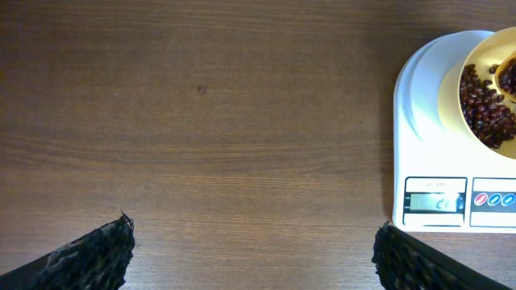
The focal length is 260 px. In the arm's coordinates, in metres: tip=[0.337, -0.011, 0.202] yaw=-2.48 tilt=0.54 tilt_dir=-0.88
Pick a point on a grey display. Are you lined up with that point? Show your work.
Grey display: at (436, 200)
Where the gripper would land: (261, 189)
Offset right in the image ~ 0.194 m
Offset up in the image ~ -0.009 m
Image right, in the arm's axes = (cos(yaw), sin(yaw)) = (cos(-2.48), sin(-2.48)) = (-0.789, -0.614)
Image up, in the arm's axes = (-sin(yaw), cos(yaw)) = (0.614, -0.789)
Move = offset right * image right + offset up * image up = 0.194 * (-0.789, -0.614) + (-0.009) * (0.614, -0.789) = (-0.159, -0.112) m
Goal = tip + move = (0.337, -0.011) + (-0.159, -0.112) = (0.178, -0.123) m
Distance to move = sqrt((-0.159)**2 + (-0.112)**2) = 0.194 m
Lined up (within 0.02 m)? 0.194 >= 0.02, so no
